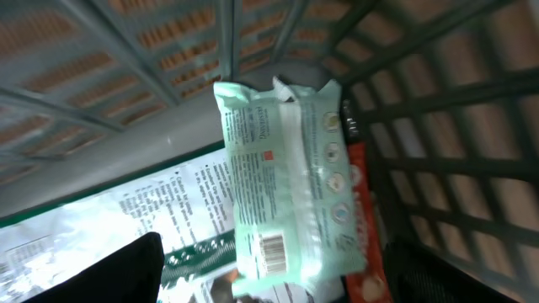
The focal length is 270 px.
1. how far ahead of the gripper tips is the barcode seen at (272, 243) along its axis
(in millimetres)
49 mm.
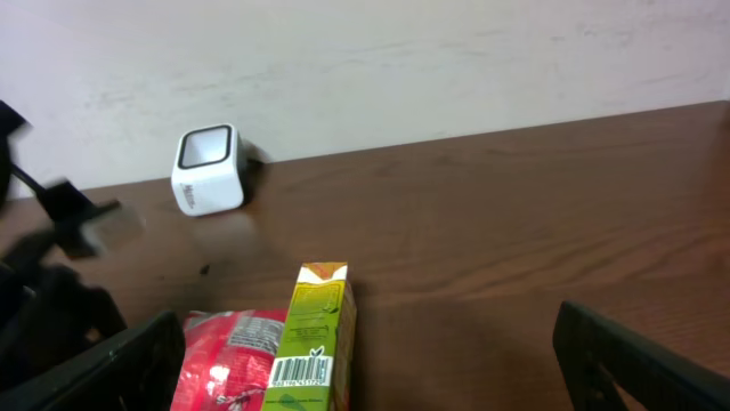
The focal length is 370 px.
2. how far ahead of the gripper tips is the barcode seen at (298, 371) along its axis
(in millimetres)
83 mm.
